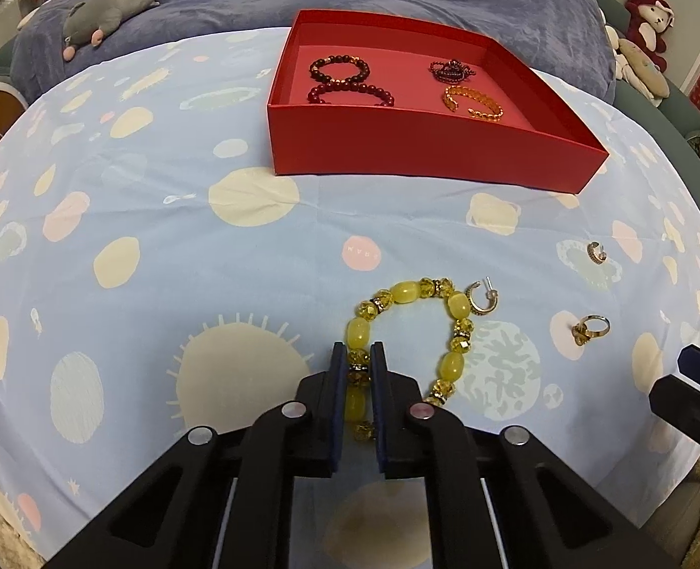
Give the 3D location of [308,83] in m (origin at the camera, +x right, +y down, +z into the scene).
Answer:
(-0.038, -0.175, 0.226)

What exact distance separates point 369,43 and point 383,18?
0.037 meters

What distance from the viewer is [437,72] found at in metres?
0.255

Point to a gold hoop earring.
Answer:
(597, 252)

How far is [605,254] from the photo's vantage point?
173 millimetres

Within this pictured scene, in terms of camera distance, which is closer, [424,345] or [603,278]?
[424,345]

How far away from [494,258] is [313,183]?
112mm

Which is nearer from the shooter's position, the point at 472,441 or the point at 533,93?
the point at 472,441

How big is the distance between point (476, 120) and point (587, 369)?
0.506 feet

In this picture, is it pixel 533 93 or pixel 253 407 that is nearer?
pixel 253 407

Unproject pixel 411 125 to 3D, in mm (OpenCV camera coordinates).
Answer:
(32, -83, 144)

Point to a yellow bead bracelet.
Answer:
(449,306)

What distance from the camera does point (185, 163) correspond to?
0.562ft

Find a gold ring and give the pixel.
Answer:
(591,328)

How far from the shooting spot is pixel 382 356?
0.111 metres

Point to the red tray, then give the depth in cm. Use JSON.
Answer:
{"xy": [422, 146], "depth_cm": 15.7}

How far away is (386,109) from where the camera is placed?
5.30 inches

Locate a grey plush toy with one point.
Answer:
(107, 11)

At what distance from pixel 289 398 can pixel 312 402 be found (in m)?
0.034

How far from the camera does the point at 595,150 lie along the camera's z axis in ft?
0.495

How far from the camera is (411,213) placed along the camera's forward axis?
0.166 m

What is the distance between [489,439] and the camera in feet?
0.235

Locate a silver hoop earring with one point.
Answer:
[482,296]
